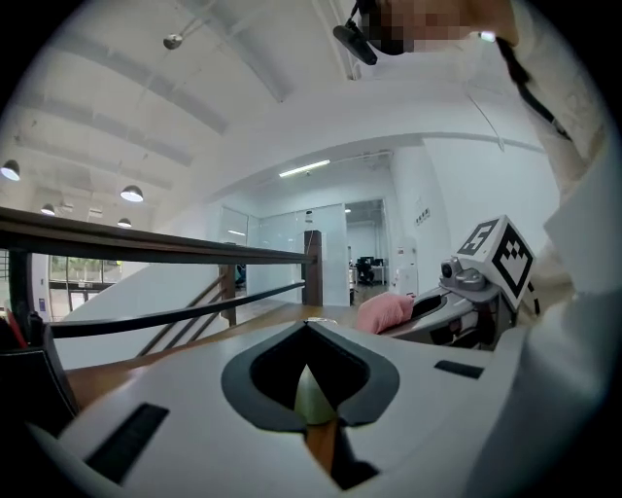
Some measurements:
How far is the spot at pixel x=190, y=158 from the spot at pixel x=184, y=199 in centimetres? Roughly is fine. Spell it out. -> one hundred thirty centimetres
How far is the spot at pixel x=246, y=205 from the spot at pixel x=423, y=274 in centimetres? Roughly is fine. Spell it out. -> four hundred fifty-five centimetres
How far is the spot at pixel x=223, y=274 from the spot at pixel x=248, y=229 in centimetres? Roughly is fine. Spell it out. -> two hundred thirty-five centimetres
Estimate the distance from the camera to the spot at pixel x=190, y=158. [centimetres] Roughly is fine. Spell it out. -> three hundred eight centimetres
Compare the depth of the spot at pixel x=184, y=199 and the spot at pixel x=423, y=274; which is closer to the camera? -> the spot at pixel x=423, y=274
